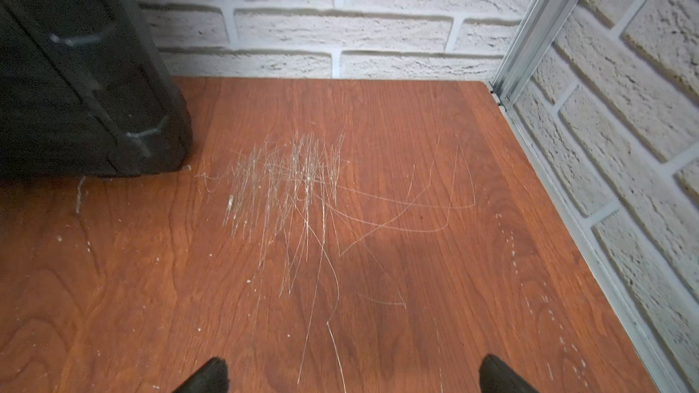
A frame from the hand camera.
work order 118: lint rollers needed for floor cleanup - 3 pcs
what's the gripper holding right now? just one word nothing
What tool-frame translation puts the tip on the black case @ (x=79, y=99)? The end effector reaches the black case @ (x=79, y=99) with its fingertips after moving 18.9 centimeters left, 8.1 centimeters up and 12.8 centimeters forward.
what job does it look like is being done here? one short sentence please it looks like hair or bristle-like strands are being cleaned up off the wooden surface.
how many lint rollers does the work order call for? 3 pcs
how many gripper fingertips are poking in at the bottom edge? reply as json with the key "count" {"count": 2}
